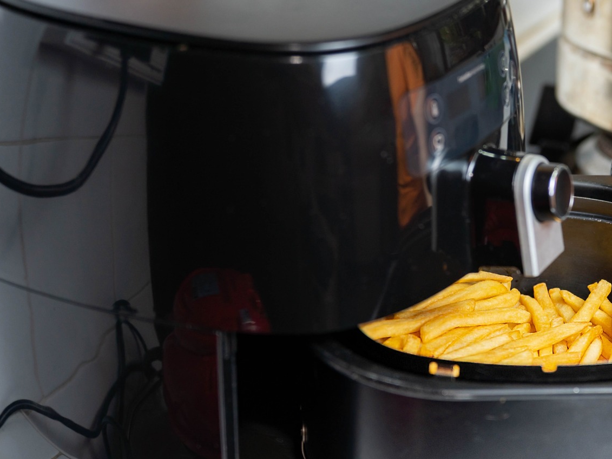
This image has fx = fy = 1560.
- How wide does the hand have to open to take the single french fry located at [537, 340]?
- 0.9 centimeters
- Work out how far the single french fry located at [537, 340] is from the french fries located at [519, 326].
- 2.9 centimeters
